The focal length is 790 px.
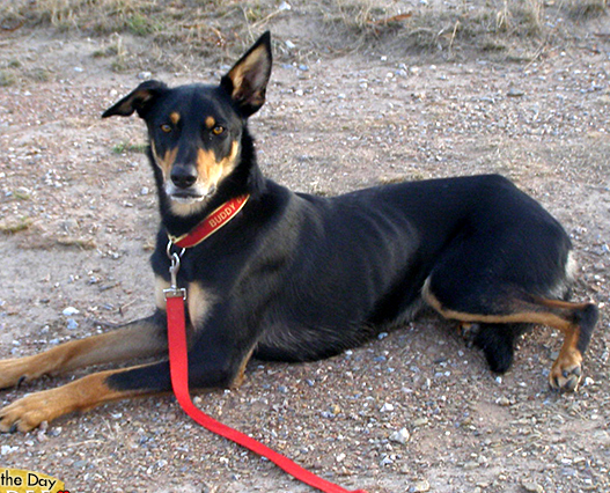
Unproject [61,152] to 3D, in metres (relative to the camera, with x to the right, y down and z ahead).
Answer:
(-2.11, -0.82, 6.79)

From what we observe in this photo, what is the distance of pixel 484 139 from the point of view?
21.8ft

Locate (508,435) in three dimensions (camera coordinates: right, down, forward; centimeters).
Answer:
(95, 88, 371)

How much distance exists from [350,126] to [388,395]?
11.4 feet

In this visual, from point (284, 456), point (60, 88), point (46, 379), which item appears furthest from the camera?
point (60, 88)

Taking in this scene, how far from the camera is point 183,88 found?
13.6 feet

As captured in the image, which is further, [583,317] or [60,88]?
[60,88]

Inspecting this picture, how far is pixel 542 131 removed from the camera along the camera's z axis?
6.73m

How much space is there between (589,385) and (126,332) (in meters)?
2.47

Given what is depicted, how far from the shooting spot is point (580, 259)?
5059mm

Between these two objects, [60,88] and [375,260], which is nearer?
[375,260]

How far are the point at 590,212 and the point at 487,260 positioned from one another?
4.89 feet

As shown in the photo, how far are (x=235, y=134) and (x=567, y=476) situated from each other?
2.23m

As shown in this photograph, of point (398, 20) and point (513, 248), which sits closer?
point (513, 248)

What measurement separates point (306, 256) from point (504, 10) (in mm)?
5046

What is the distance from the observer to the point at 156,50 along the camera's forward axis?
8.32 meters

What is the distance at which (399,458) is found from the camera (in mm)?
3607

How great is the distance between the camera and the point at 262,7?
8846 millimetres

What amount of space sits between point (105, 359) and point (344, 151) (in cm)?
302

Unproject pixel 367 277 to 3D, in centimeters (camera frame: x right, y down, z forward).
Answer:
(35, 17, 444)

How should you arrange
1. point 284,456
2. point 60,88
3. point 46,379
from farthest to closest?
point 60,88 → point 46,379 → point 284,456

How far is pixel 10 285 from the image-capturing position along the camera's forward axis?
5.13 meters

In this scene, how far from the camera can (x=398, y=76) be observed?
7864 mm
